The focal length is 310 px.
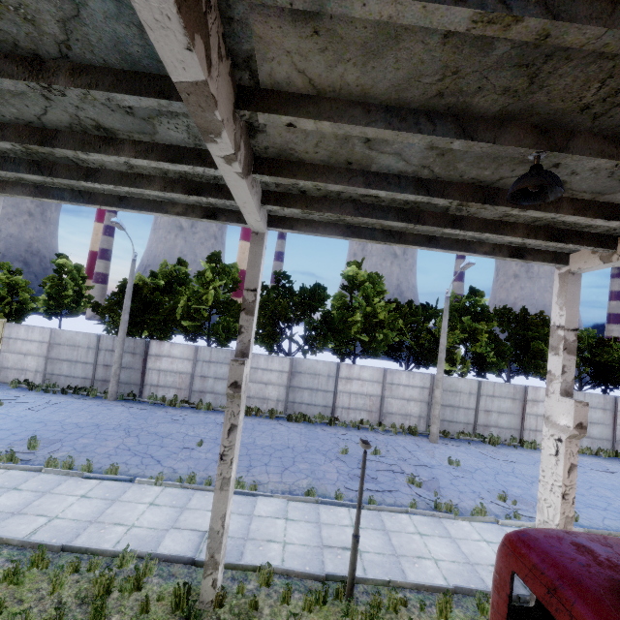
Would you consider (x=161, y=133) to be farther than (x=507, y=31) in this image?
Yes

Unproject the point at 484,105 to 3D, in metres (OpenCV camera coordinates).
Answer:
(1.88, -2.21, 3.34)

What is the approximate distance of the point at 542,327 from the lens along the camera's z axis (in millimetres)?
23594

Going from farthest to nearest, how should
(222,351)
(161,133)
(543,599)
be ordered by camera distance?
1. (222,351)
2. (161,133)
3. (543,599)

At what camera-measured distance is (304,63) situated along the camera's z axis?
311 centimetres

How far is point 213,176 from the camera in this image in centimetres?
546

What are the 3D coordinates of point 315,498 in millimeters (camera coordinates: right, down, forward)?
(176, 6216, 10227)

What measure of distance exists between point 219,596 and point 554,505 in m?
7.08

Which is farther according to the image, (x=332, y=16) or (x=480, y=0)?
(x=332, y=16)

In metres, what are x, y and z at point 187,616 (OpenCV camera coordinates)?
(-2.27, 5.69, 5.75)

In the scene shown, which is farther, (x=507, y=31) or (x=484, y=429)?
(x=484, y=429)

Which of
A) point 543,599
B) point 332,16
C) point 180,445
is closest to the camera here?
point 332,16

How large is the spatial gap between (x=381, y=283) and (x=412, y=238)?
1832 cm

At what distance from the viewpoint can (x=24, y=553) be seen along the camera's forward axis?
6.83m

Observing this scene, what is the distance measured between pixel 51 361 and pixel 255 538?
18583mm

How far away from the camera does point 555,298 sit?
7.09m

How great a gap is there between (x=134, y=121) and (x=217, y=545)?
750cm

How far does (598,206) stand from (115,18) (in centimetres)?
665

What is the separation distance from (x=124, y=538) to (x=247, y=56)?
399 inches

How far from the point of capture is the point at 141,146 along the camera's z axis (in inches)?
184

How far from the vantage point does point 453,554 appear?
8.52 meters

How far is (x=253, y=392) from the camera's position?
19.5 m

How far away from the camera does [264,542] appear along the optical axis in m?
8.07
